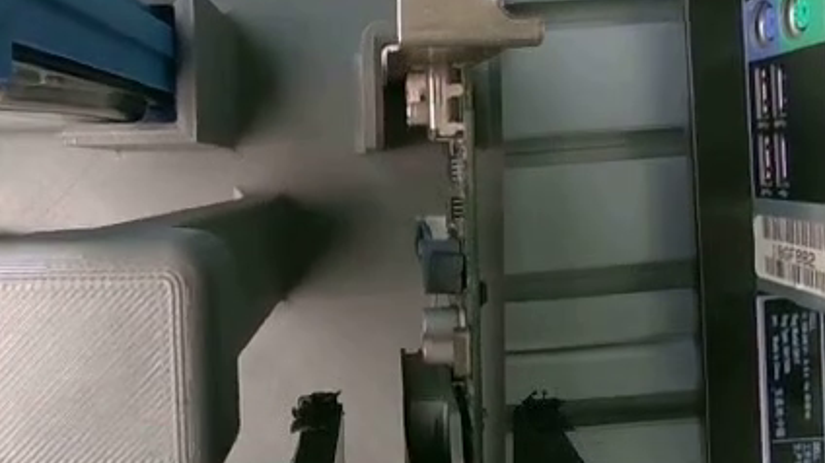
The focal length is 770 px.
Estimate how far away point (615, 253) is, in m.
0.227
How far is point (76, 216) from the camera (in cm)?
22.2
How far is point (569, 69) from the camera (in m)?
0.224
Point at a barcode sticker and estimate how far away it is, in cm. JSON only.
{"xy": [792, 246], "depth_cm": 19.0}
